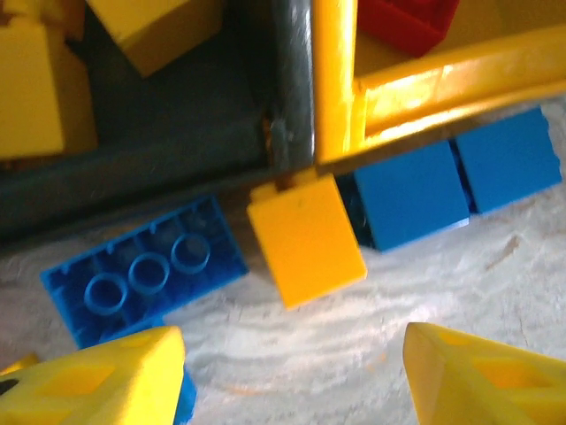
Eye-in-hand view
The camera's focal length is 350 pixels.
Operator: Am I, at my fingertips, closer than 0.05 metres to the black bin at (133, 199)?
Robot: No
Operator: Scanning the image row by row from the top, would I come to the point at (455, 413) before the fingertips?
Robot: No.
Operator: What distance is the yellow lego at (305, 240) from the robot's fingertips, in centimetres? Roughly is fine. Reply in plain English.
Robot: The gap between the jaw tips and the yellow lego at (305, 240) is about 4 centimetres.
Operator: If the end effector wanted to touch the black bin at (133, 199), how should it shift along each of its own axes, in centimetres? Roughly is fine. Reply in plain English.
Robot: The hand-frame displacement from the fingertips to the black bin at (133, 199) is 5 centimetres to the left, 3 centimetres up and 3 centimetres forward.
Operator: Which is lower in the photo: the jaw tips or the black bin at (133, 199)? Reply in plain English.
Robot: The jaw tips are lower in the photo.
